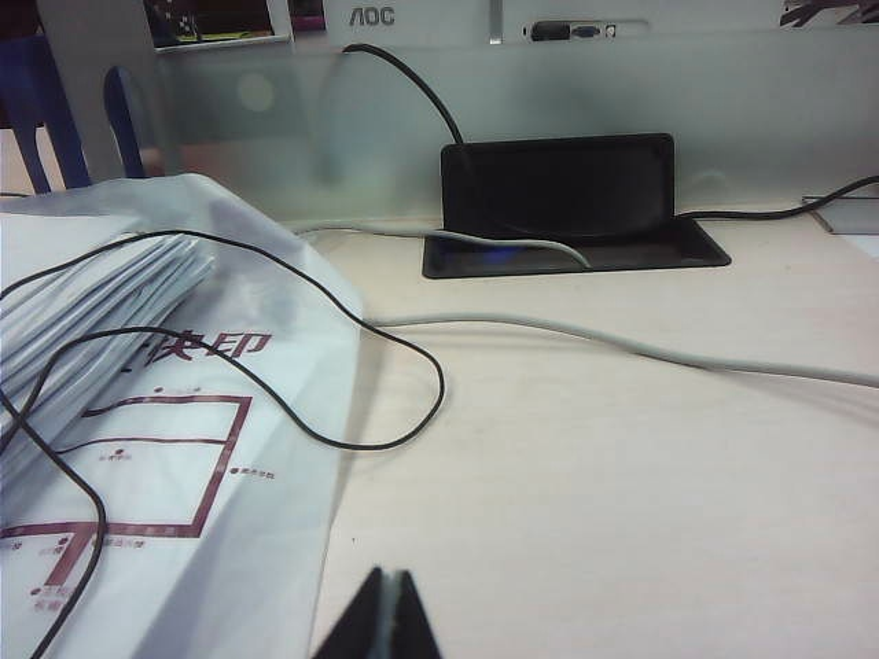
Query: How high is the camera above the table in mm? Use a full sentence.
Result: The lens's height over the table is 235mm.
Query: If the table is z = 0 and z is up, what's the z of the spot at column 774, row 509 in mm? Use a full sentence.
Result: Relative to the table, the height of the spot at column 774, row 509 is 0mm.
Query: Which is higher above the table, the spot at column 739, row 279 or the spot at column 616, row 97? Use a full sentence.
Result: Of the spot at column 739, row 279 and the spot at column 616, row 97, the spot at column 616, row 97 is higher.
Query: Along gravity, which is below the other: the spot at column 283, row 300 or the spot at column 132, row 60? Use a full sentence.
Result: The one that's lower is the spot at column 283, row 300.
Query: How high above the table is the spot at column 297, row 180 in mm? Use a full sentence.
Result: Measured up from the table, the spot at column 297, row 180 is at 47mm.
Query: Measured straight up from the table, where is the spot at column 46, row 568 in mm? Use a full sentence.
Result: Measured up from the table, the spot at column 46, row 568 is at 28mm.
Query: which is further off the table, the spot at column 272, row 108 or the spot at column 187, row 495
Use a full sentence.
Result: Of the spot at column 272, row 108 and the spot at column 187, row 495, the spot at column 272, row 108 is higher.
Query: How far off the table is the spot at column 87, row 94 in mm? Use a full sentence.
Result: The spot at column 87, row 94 is 152mm above the table.
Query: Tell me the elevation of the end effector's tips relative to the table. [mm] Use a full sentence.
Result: The tool tip's height over the table is 154mm.
